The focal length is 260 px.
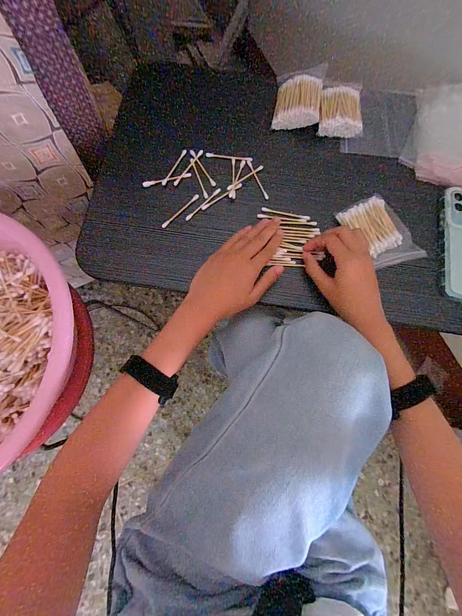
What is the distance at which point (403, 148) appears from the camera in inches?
15.50

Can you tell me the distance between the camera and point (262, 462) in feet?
0.841

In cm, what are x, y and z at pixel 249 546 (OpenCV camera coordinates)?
(1.9, 23.6, 25.8)

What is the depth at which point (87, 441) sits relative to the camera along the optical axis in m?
0.254

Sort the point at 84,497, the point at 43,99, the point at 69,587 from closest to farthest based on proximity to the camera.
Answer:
the point at 69,587
the point at 84,497
the point at 43,99

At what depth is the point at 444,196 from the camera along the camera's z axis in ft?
1.212

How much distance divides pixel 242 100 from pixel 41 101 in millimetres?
276

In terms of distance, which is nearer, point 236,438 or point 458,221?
point 236,438

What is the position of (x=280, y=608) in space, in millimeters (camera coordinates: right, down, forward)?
(49, 299, 259)

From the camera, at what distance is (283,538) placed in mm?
259

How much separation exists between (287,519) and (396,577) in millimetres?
738

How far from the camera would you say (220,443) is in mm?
292

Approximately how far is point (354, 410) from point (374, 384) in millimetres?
33

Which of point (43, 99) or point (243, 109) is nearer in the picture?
point (43, 99)

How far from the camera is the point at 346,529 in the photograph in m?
0.319

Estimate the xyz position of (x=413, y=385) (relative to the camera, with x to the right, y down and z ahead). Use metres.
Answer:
(0.200, 0.085, 0.285)

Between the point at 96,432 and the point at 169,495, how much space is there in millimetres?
122

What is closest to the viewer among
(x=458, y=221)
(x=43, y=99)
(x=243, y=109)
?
(x=43, y=99)

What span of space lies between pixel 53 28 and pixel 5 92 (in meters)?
0.090

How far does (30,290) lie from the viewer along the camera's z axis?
1.120 ft

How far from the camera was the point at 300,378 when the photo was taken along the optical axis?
0.261m

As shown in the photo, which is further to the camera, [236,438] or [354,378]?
[236,438]

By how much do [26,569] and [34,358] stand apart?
19.8 cm
